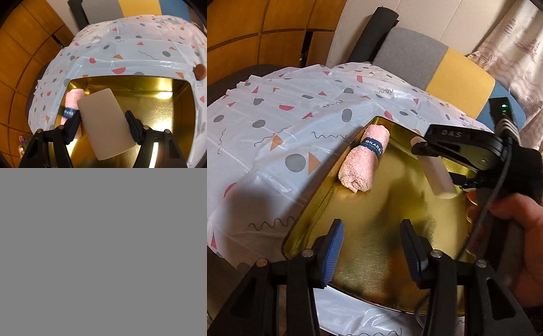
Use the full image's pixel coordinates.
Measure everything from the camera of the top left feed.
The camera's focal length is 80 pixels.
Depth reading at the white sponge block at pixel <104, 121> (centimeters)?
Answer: 9.4
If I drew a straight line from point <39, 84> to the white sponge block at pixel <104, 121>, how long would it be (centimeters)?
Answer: 50.7
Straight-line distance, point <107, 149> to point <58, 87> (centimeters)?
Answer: 29.2
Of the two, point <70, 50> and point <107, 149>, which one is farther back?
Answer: point <70, 50>
